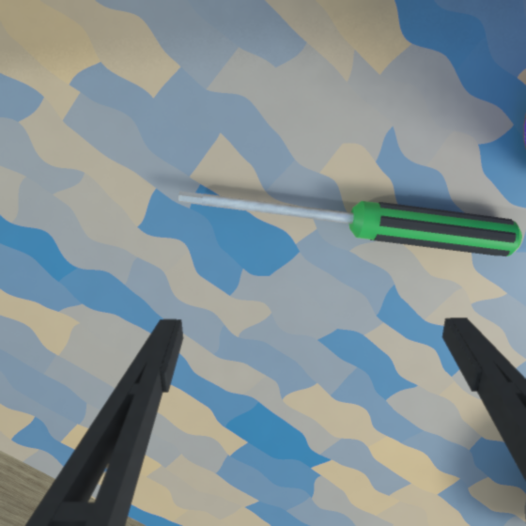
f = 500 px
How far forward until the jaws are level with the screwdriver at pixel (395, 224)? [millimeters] 90mm
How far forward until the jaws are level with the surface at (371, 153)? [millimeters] 107mm
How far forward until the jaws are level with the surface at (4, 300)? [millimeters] 102mm
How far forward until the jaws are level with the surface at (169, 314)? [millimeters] 104mm
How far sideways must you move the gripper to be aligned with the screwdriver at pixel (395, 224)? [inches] right: 1.6in
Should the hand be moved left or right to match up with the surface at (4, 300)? left
